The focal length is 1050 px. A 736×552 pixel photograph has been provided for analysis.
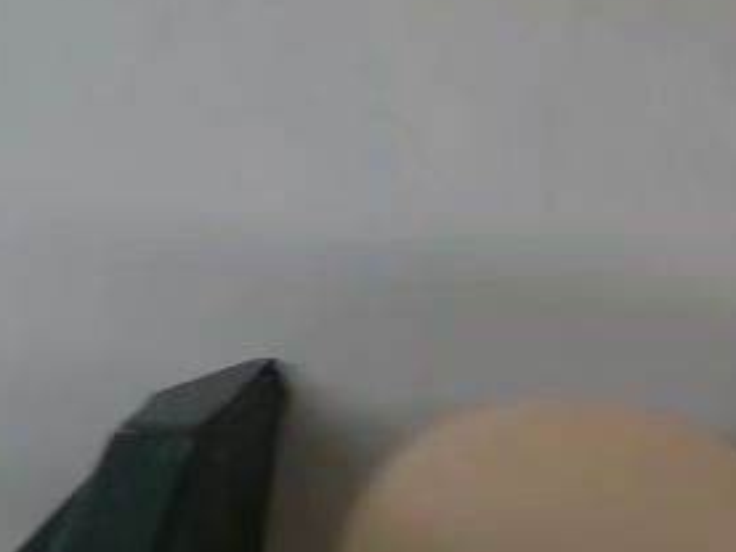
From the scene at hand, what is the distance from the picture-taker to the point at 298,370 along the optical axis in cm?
10.2

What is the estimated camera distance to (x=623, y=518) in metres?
0.076

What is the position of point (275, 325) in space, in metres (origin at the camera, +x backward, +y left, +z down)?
(-0.104, 0.009, 0.005)

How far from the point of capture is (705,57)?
0.107 meters

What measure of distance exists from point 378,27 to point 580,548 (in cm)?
6.1

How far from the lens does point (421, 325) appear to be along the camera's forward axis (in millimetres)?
103

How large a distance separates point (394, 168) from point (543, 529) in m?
0.044

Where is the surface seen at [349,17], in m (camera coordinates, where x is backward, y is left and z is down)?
(-0.113, 0.002, -0.027)

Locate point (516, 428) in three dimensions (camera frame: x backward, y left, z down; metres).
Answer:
(-0.083, -0.012, 0.012)

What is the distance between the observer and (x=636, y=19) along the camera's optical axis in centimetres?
10.9

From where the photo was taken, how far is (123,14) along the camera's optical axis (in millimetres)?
116

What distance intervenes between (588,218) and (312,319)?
0.096 ft

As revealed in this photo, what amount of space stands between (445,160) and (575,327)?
0.022 metres

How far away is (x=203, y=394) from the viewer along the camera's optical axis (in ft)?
0.299

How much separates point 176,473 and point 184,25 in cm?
5.8

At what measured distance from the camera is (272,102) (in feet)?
0.365

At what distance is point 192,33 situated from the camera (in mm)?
115
